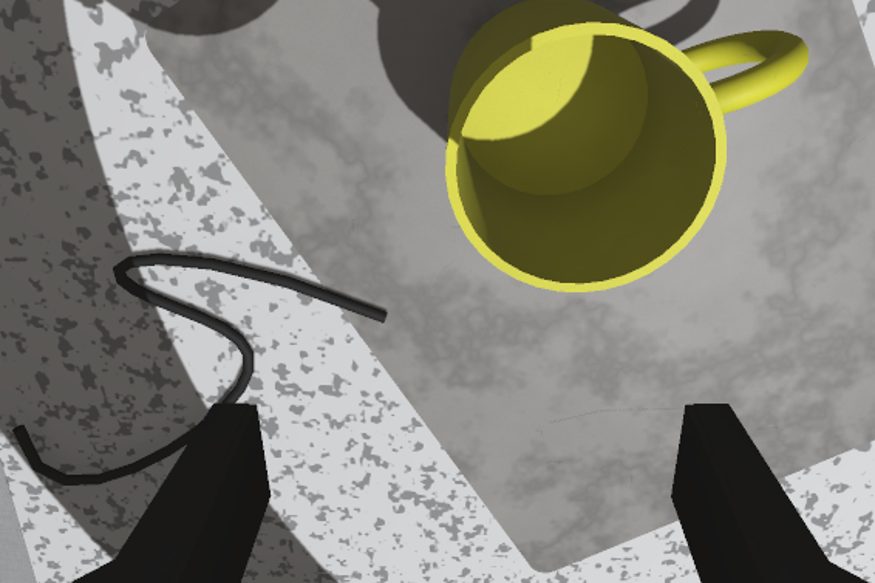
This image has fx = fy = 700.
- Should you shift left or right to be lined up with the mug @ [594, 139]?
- Right
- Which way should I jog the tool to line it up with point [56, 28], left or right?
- Left
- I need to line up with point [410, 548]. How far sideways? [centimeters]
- Left by 3.0 centimeters
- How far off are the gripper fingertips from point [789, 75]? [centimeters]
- 14.6 centimeters
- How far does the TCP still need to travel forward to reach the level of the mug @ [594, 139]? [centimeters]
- 17.1 centimeters
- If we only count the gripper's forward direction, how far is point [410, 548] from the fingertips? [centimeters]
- 17.2 centimeters
